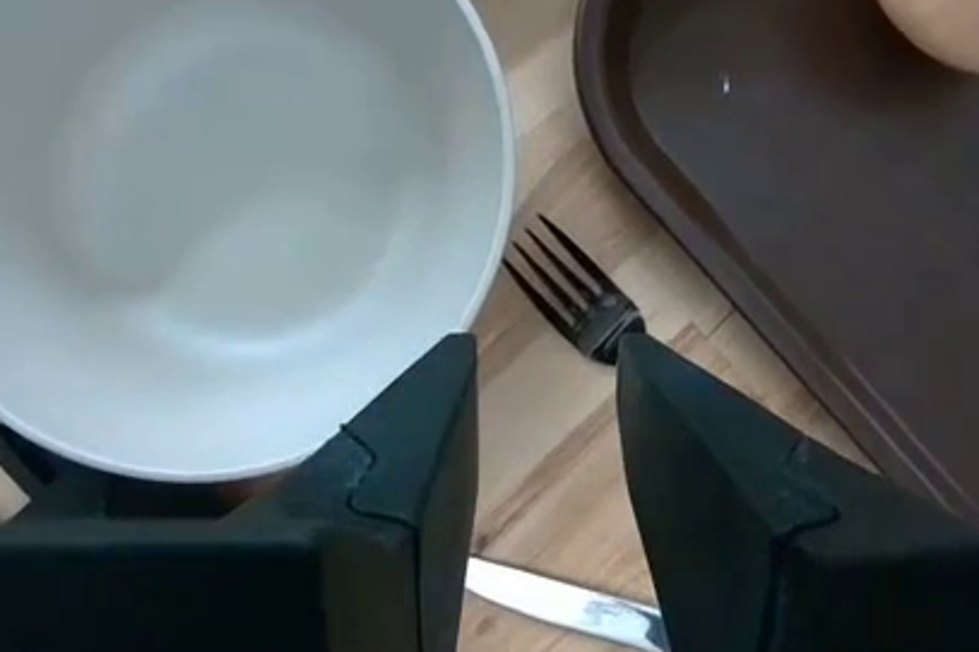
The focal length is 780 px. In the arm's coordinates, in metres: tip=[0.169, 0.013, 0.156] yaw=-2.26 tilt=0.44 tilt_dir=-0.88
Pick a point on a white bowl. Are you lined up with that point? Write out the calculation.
White bowl: at (196, 140)
Where the gripper would land: (476, 333)
Offset right in the picture: about -0.097 m
Offset up in the picture: about 0.067 m
Picture right, in the arm's axes = (cos(yaw), sin(yaw)) = (cos(-2.26), sin(-2.26)) = (-0.636, -0.772)
Picture up, in the arm's axes = (-sin(yaw), cos(yaw)) = (0.772, -0.636)
Move = offset right * picture right + offset up * picture up = -0.097 * (-0.636, -0.772) + 0.067 * (0.772, -0.636) = (0.113, 0.032) m
Target = tip + move = (0.169, 0.013) + (0.113, 0.032) = (0.282, 0.045) m
Distance to move = sqrt(0.113^2 + 0.032^2) = 0.117 m
Lined up (within 0.02 m)? 0.117 >= 0.02, so no
